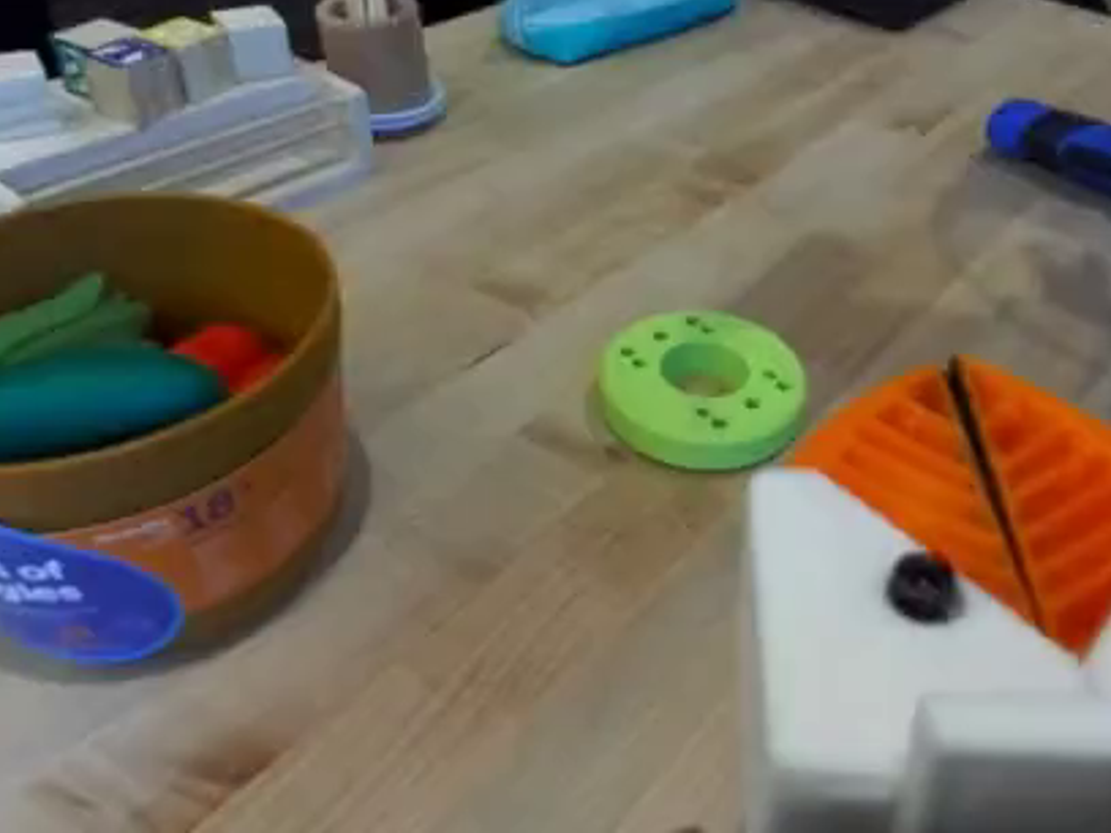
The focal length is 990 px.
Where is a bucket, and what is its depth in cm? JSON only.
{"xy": [172, 521], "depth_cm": 27.0}
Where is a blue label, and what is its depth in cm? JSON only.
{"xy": [63, 600], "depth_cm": 27.4}
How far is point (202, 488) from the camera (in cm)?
27.1
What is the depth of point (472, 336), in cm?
45.6
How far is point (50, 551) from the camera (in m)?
0.260
